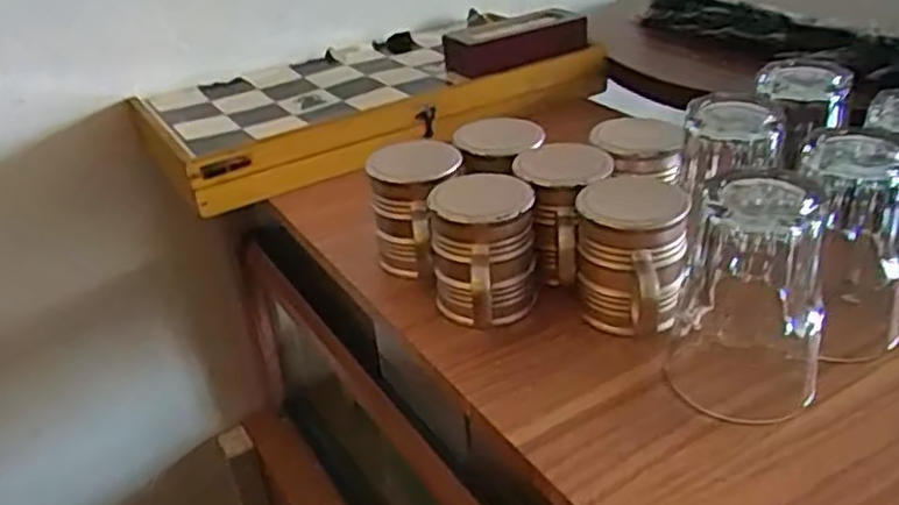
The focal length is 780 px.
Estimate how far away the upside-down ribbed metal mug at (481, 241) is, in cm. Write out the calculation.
Endpoints: (481, 173), (481, 327)
Physical span ≈ 11.0 cm
Apparent span = 327 − 173 = 154 px
Distance from the camera = focal length × physical span / apparent span = 780 × 11.0 / 154 = 55.7 cm
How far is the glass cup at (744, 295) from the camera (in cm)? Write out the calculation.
Endpoints: (765, 169), (736, 424)
Physical span ≈ 15.0 cm
Apparent span = √((765 − 736)² + (424 − 169)²) = 257 px
Distance from the camera = focal length × physical span / apparent span = 780 × 15.0 / 257 = 45.5 cm
